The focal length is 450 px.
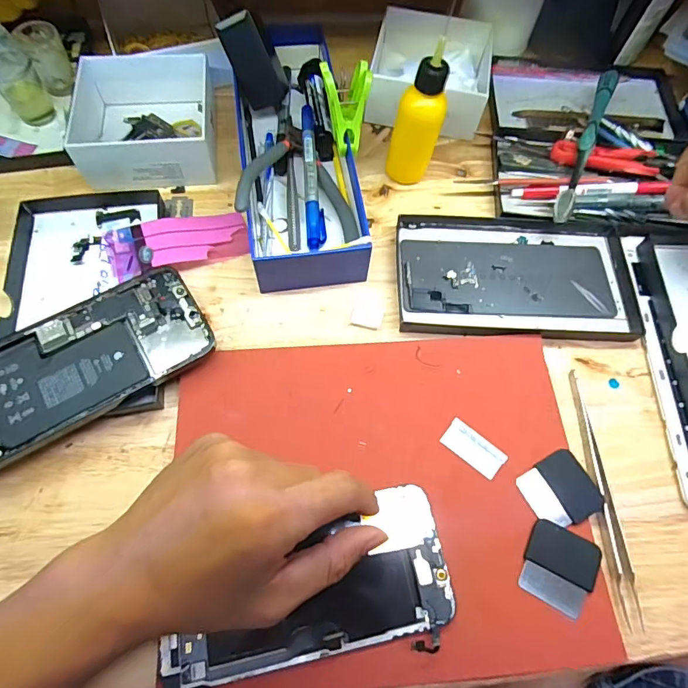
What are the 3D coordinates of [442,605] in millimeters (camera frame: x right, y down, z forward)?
(53, 142, 245)

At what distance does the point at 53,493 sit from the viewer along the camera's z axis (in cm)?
27.0

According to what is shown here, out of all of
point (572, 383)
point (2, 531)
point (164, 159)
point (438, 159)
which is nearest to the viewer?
point (2, 531)

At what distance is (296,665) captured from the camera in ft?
0.76

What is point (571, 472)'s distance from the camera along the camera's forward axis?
0.28m

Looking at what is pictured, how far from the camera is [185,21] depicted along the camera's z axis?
45.5 cm

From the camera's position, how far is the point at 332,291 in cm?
33.7

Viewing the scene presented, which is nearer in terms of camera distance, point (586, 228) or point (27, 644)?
point (27, 644)

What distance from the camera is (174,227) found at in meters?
0.34

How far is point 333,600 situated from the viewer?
0.813 feet

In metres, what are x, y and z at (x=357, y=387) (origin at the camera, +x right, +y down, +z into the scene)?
(0.009, 0.029, 0.300)

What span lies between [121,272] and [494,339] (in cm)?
27.7

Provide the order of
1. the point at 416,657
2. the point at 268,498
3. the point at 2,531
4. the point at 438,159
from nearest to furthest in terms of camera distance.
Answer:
the point at 268,498 → the point at 416,657 → the point at 2,531 → the point at 438,159

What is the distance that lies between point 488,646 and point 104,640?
19.1cm

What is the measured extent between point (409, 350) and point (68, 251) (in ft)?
0.86

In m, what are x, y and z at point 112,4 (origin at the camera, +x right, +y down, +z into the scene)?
(-0.205, -0.301, 0.399)

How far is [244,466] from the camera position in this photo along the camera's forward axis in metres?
0.19

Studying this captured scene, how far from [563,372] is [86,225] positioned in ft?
1.22

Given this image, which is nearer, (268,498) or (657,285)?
(268,498)

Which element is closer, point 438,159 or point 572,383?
point 572,383

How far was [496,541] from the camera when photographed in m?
0.26

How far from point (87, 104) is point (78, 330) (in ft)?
0.64

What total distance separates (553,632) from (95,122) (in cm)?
48.8
